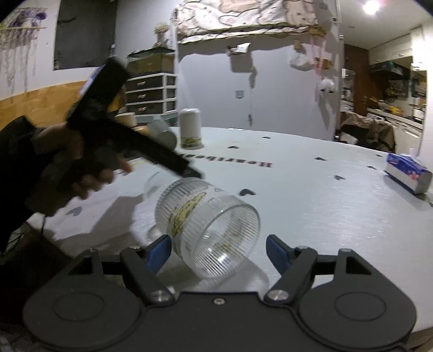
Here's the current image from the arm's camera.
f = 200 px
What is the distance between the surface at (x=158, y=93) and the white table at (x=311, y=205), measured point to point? 126.8 cm.
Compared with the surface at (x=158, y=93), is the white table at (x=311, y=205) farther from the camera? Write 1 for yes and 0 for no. 0
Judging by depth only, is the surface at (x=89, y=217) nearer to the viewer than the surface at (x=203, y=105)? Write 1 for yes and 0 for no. 1
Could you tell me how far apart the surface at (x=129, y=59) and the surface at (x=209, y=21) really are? 64.5 cm.
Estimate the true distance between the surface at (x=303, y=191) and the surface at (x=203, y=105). 124.4 cm.
